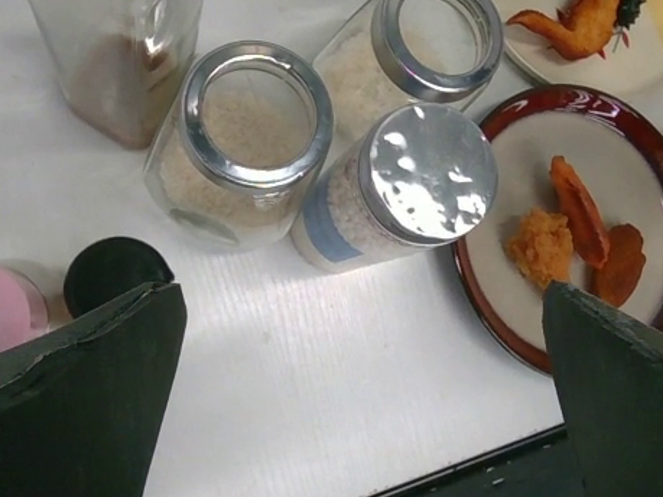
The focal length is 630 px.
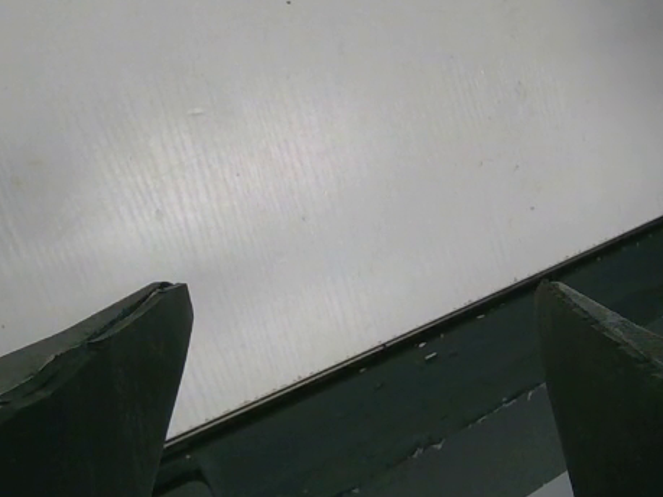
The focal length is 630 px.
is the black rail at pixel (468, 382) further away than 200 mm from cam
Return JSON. {"result": true}
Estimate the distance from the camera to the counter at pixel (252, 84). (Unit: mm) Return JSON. {"result_mm": 321}
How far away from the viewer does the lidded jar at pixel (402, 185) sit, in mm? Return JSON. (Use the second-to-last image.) {"result_mm": 243}
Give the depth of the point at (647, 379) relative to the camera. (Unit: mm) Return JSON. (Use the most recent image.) {"result_mm": 88}
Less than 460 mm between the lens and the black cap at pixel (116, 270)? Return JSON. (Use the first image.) {"result": true}
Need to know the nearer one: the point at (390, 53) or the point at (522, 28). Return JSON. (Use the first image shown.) {"result": "point at (390, 53)"}
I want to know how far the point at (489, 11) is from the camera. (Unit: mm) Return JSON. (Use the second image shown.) {"result_mm": 373}
